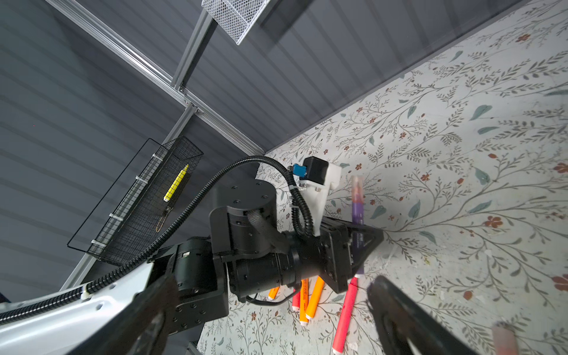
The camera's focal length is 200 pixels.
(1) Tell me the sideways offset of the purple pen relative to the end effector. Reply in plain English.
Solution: Close to 11.9 cm right.
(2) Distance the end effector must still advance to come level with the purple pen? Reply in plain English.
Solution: Estimated 16.6 cm.
